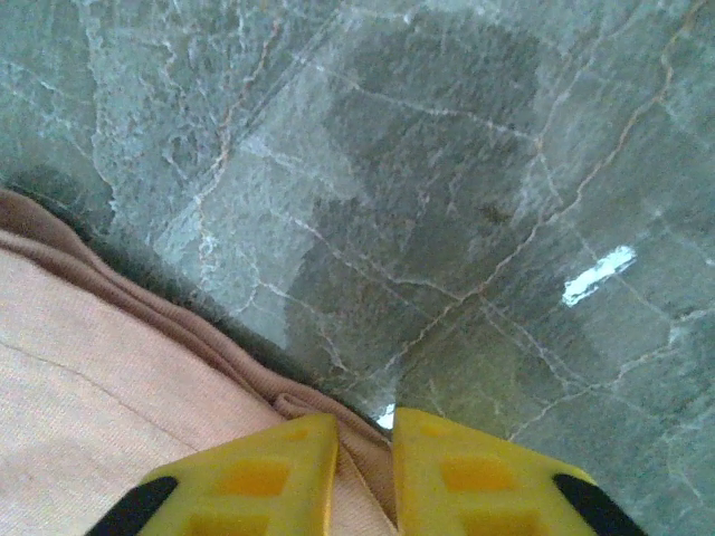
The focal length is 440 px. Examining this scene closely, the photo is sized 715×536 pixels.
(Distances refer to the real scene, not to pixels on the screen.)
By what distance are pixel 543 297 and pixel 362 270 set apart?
0.109ft

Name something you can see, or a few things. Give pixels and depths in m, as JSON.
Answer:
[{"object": "pink hem", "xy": [101, 402], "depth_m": 0.095}]

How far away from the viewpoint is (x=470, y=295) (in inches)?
3.18

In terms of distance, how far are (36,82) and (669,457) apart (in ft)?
0.463

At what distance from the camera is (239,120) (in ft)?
0.249

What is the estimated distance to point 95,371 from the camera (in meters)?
0.092

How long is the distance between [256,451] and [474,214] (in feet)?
0.178

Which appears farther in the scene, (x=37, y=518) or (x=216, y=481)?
(x=37, y=518)

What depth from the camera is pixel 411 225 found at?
78mm

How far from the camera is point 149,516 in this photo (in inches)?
2.18

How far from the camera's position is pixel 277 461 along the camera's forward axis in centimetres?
7.1

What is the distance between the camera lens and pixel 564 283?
0.077 metres

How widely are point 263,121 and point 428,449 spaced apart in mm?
62

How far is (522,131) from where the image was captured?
0.229 ft

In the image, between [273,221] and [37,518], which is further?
[37,518]

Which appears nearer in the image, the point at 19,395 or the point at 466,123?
the point at 466,123

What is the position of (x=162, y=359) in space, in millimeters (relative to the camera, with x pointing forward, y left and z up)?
(90, 41, -20)

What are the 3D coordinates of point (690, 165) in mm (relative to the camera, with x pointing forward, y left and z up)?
(68, -51, 15)
